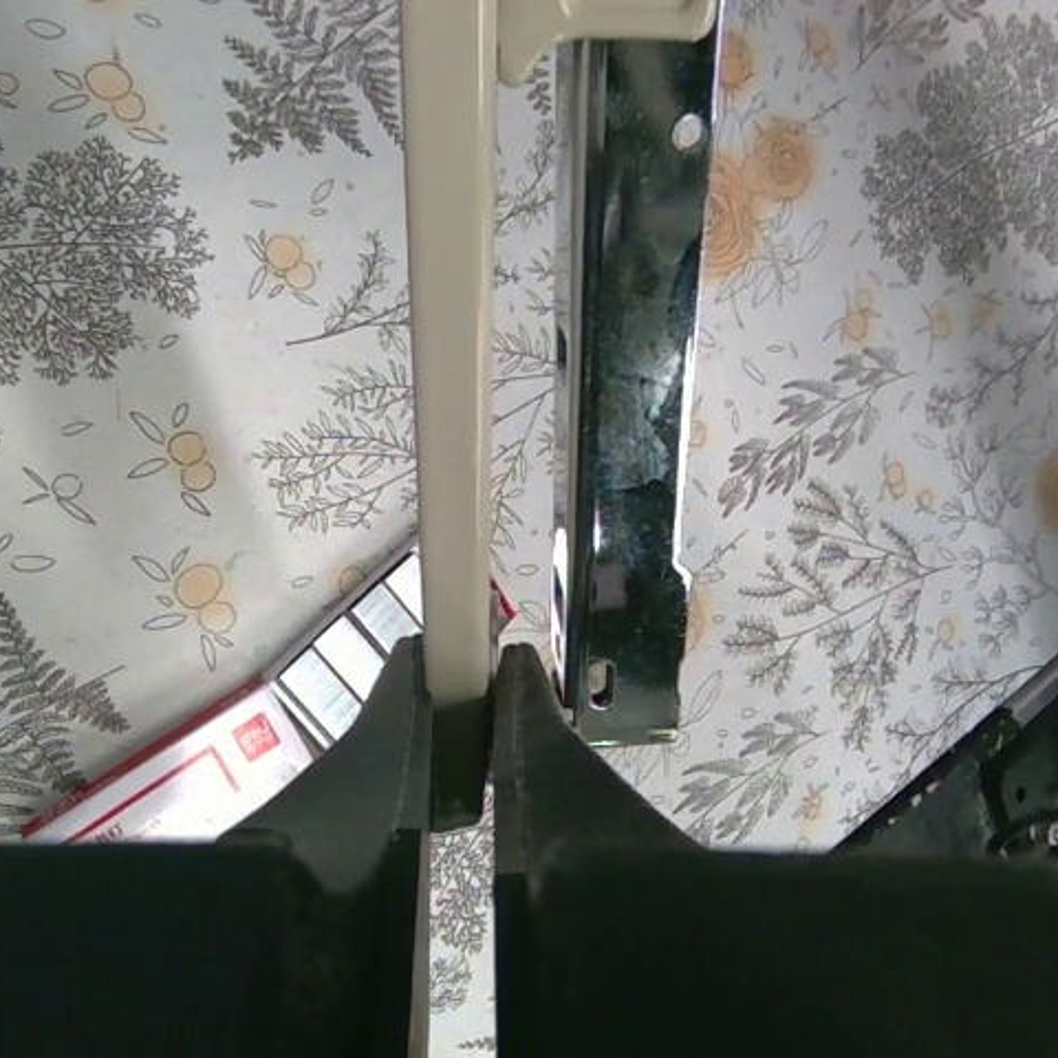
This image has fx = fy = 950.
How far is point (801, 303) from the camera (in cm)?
34.8
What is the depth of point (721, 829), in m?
0.334
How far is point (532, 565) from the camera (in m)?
0.298
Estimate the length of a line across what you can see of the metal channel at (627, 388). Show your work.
True size ≈ 1.6 cm
Edge pixels: (562, 388), (687, 389)
Apparent size = √((687 - 562)² + (389 - 388)²) = 125 px
